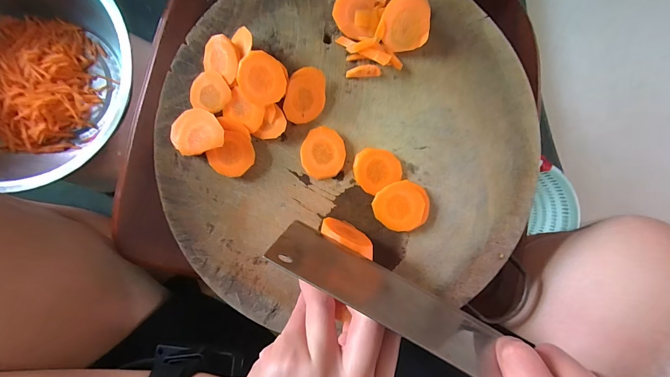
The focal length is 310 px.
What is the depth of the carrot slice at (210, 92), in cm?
25.8
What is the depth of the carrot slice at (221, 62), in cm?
25.1
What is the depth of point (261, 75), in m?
0.246
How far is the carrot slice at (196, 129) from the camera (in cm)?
25.5
